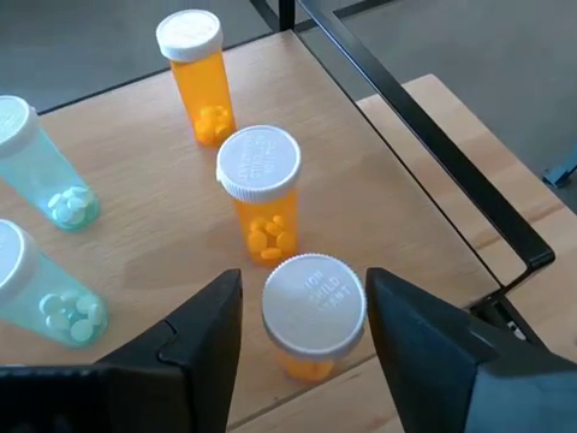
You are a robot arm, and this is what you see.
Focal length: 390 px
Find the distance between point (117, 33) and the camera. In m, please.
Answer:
Point (117, 33) sits 1.981 meters from the camera.
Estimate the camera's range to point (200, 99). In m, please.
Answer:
Point (200, 99) lies at roughly 0.182 meters from the camera.
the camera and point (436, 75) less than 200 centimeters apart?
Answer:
yep
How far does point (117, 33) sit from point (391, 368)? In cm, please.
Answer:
The distance of point (391, 368) from point (117, 33) is about 232.0 centimeters.
